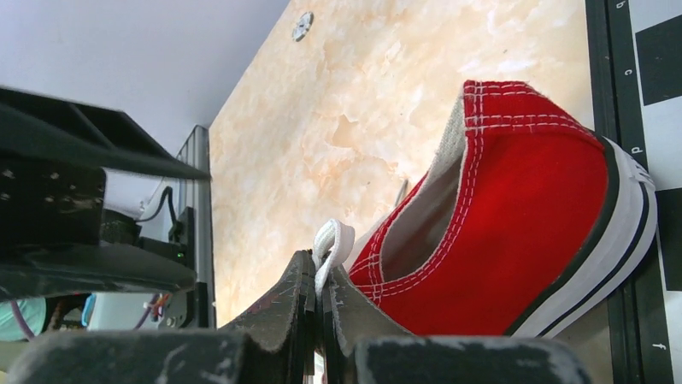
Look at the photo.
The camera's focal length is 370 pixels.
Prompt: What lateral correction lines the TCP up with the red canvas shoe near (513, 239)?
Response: 0.067 m right.

